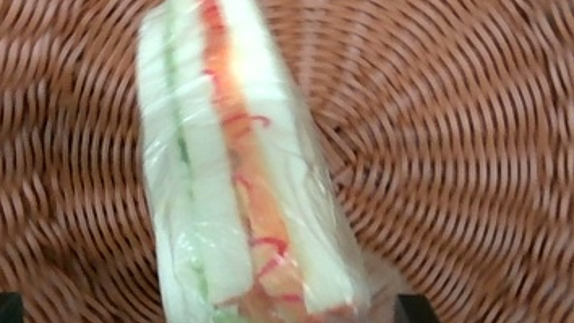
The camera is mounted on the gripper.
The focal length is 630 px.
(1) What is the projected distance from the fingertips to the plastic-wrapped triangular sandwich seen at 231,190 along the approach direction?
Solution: 1.4 centimetres.
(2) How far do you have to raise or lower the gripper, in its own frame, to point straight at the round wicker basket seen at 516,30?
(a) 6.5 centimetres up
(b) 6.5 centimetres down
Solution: a
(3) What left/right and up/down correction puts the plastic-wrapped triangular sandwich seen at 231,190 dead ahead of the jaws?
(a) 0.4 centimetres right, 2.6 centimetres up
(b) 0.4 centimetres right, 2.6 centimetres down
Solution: a
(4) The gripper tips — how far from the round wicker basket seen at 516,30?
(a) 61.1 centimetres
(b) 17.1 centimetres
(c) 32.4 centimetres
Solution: b
